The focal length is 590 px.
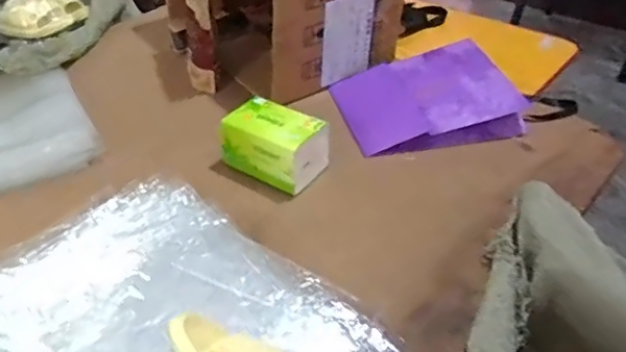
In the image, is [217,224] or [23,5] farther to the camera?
[23,5]

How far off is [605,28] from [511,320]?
76.15 inches

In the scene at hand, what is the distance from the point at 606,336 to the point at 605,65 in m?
1.607

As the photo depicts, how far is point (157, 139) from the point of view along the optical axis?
1057 millimetres

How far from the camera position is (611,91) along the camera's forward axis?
1959 mm

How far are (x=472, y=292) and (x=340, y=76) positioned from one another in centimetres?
45.1

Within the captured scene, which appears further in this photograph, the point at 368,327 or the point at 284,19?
the point at 284,19

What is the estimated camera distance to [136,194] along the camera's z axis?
0.764 meters

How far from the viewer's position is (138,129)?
41.47 inches

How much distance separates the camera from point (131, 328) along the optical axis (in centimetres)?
61.3

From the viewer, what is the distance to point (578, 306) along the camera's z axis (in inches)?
25.84

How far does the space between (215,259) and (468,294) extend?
0.981 ft

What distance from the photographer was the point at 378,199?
3.220ft

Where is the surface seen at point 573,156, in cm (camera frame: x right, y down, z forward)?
(38.8, -3.1, 92.2)

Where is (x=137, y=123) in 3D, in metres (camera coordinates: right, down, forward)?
(-0.326, -0.098, 1.054)

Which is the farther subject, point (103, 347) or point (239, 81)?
point (239, 81)

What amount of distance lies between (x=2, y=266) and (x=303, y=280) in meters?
0.346

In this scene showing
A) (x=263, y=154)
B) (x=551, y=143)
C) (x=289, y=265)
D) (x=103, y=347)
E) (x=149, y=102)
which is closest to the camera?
(x=103, y=347)

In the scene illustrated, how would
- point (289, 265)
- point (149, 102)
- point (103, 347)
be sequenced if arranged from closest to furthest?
point (103, 347), point (289, 265), point (149, 102)

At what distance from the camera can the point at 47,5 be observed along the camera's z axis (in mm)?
1119

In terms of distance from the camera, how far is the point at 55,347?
0.579 metres

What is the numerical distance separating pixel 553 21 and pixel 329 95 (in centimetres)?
184.3

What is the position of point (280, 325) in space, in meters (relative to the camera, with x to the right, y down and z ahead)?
(-0.037, 0.159, 0.628)
